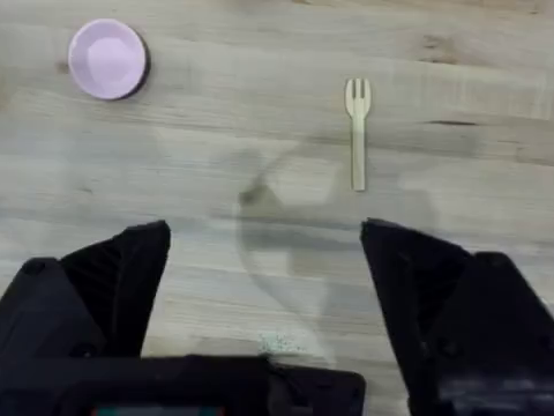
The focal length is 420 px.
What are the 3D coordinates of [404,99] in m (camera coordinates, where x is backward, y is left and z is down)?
(-0.433, -0.130, -0.110)

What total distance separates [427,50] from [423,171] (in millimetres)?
122

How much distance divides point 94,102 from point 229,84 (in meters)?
0.143

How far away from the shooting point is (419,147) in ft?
1.439

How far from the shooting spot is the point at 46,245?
45.2 centimetres

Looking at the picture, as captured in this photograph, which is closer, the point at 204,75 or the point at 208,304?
the point at 204,75

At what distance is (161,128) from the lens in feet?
1.435

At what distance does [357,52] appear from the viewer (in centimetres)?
42.8

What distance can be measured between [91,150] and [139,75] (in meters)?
0.095

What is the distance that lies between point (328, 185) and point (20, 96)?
0.337 meters

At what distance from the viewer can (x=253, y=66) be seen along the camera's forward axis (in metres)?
0.430

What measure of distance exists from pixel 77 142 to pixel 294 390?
0.350 meters

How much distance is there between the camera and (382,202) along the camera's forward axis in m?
0.445

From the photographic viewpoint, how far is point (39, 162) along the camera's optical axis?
44.1cm

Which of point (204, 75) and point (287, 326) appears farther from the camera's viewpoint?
point (287, 326)

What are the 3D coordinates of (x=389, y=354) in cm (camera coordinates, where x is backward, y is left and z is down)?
(-46.4, -12.2, 15.8)

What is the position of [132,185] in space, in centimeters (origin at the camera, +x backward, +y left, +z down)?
(-44.4, 15.4, -2.4)

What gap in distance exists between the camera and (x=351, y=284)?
0.456 meters

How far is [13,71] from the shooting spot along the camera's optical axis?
431mm

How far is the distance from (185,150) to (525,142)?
350 mm
